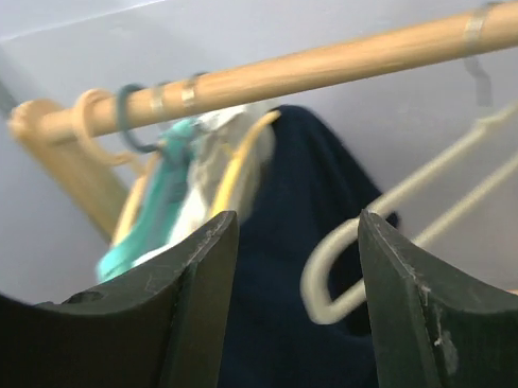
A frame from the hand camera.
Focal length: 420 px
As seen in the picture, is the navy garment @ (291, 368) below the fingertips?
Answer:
Yes.
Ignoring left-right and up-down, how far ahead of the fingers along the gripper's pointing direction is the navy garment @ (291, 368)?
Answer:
About 1.8 centimeters.
